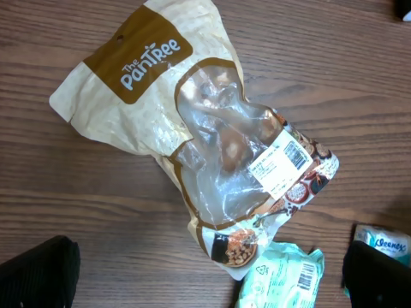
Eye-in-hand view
[INFO] fingers to the white barcode label at pixel column 280, row 163 forward along the gripper's pointing direction: 5.3 in
[INFO] side offset from the fingertips to the white barcode label at pixel column 280, row 163: 2.4 in right
